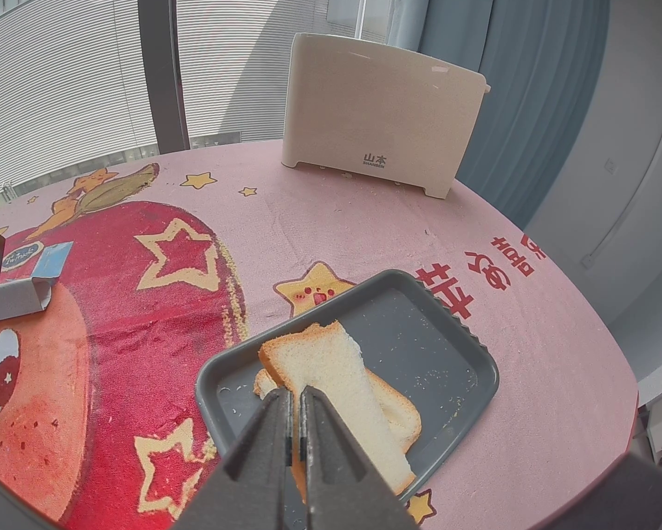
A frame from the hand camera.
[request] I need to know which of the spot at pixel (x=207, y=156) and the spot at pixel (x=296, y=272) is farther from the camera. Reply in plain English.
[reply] Between the spot at pixel (x=207, y=156) and the spot at pixel (x=296, y=272), the greater distance from the camera belongs to the spot at pixel (x=207, y=156).
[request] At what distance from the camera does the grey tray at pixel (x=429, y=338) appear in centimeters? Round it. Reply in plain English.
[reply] The grey tray at pixel (x=429, y=338) lies at roughly 16 centimeters from the camera.
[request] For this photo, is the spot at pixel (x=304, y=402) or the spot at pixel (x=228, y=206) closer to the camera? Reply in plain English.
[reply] Between the spot at pixel (x=304, y=402) and the spot at pixel (x=228, y=206), the lens is nearest to the spot at pixel (x=304, y=402).
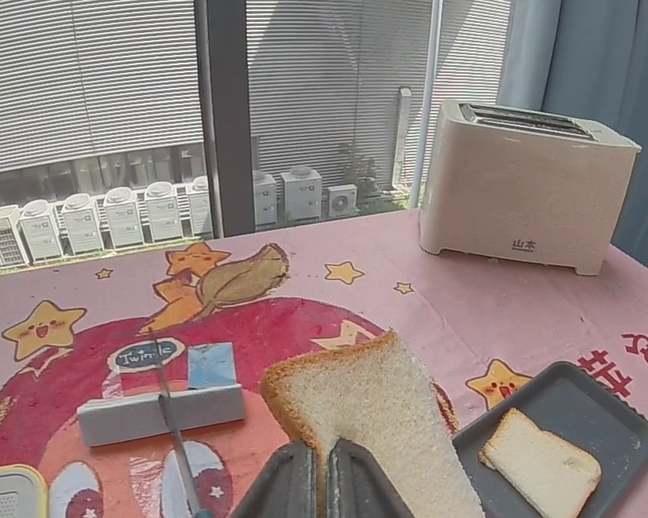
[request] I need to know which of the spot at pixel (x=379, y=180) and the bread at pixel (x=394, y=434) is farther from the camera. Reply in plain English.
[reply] Between the spot at pixel (x=379, y=180) and the bread at pixel (x=394, y=434), the greater distance from the camera belongs to the spot at pixel (x=379, y=180).
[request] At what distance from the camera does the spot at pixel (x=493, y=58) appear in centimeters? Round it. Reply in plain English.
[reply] The spot at pixel (x=493, y=58) lies at roughly 77 centimeters from the camera.
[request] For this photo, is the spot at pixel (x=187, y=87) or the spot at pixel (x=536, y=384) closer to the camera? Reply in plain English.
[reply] Between the spot at pixel (x=187, y=87) and the spot at pixel (x=536, y=384), the lens is nearest to the spot at pixel (x=536, y=384).
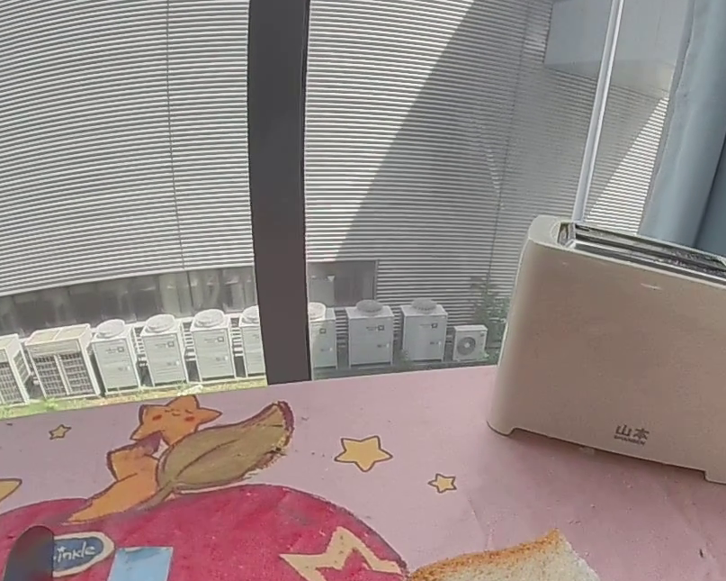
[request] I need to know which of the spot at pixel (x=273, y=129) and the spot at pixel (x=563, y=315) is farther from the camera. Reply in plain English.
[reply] Between the spot at pixel (x=273, y=129) and the spot at pixel (x=563, y=315), the greater distance from the camera belongs to the spot at pixel (x=273, y=129).
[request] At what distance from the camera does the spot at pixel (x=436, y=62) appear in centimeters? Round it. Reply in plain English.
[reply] The spot at pixel (x=436, y=62) lies at roughly 62 centimeters from the camera.
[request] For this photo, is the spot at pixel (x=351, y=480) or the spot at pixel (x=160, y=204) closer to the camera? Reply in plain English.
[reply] Between the spot at pixel (x=351, y=480) and the spot at pixel (x=160, y=204), the lens is nearest to the spot at pixel (x=351, y=480).
